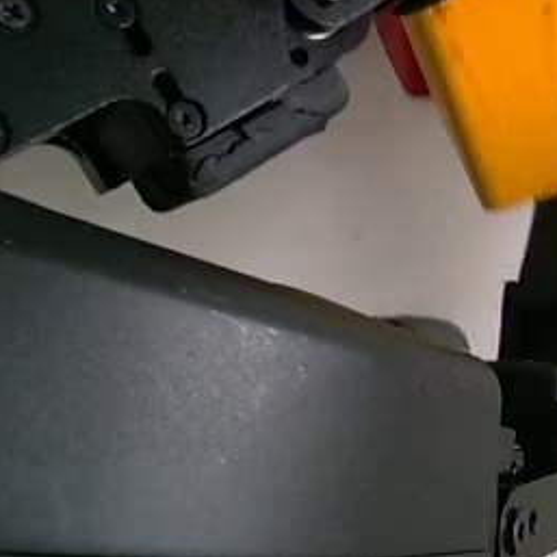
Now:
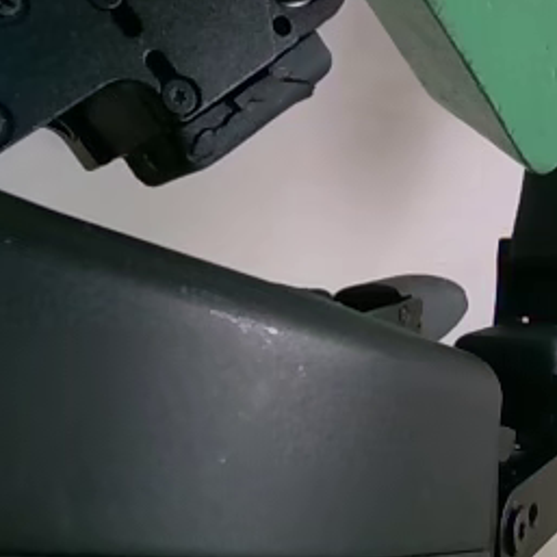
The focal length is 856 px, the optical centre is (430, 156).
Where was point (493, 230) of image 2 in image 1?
out of view
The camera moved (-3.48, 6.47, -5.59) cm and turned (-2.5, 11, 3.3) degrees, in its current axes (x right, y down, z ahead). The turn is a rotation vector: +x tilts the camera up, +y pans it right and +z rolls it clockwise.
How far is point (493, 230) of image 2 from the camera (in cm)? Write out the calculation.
Same point in image 1: out of view, so can't triangulate
Depth by eye ≈ 42.9 cm
